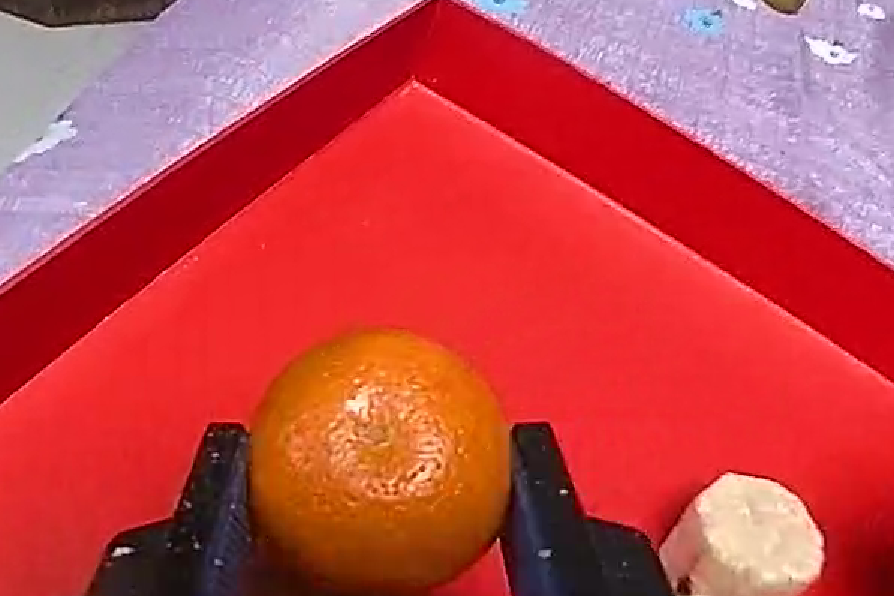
1. Would the orange at x=379, y=442 make it through a 0.8 in-wide passage?
no
2. Between the pale cut cylinder at x=745, y=544 and the orange at x=379, y=442, which is at greater depth?
the pale cut cylinder
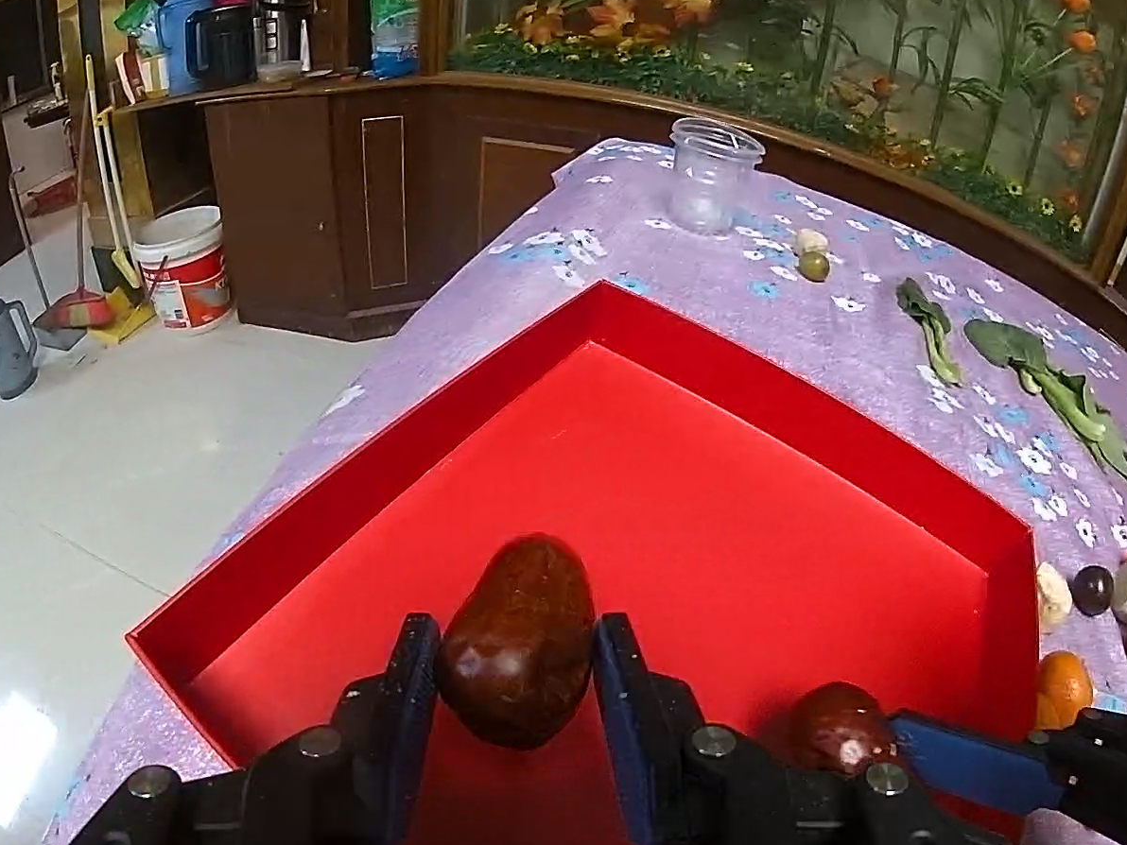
3. Would the smooth brown date at x=511, y=667 make it through a 0.6 in-wide passage?
no
4. Between the red tray and the smooth brown date at x=511, y=667, which is at greater depth?
the red tray
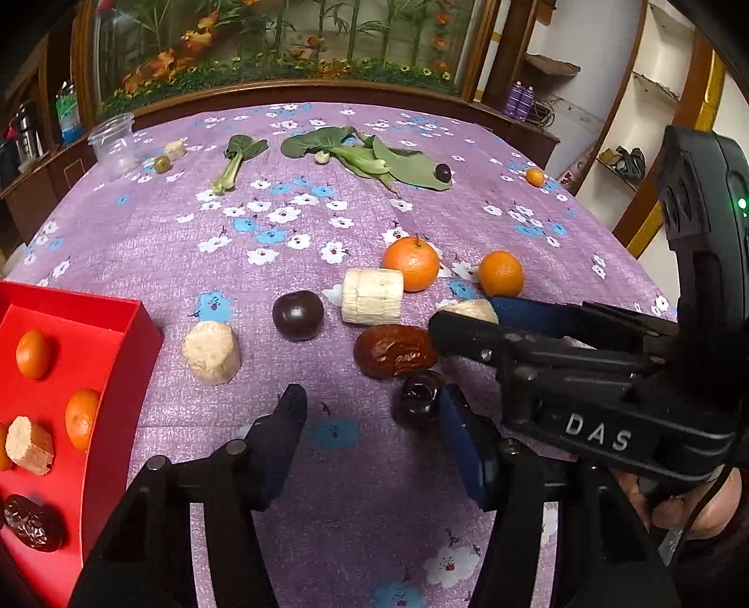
5. Between the small dark fruit at x=414, y=408 and the dark round fruit at x=297, y=313, which is at greater depth?
the dark round fruit
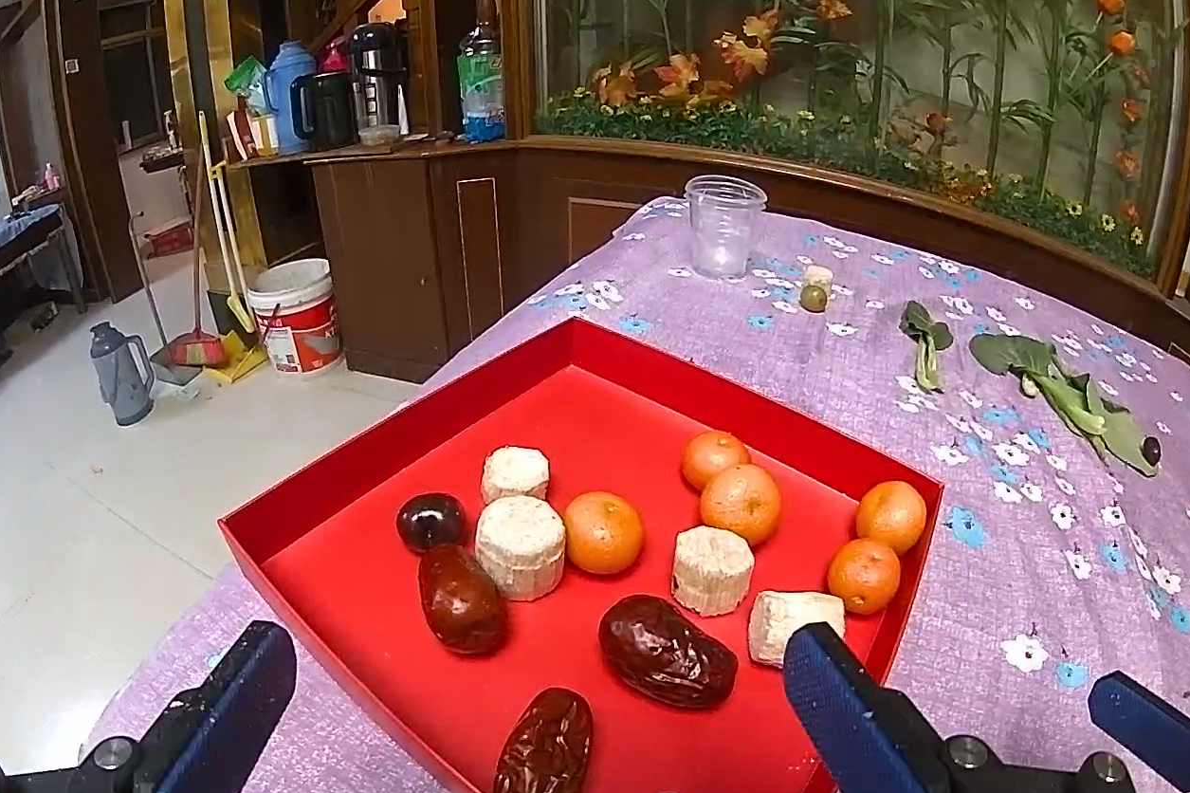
6. Between the stray orange at x=893, y=512 and the red tray, which is at greater depth?
the red tray
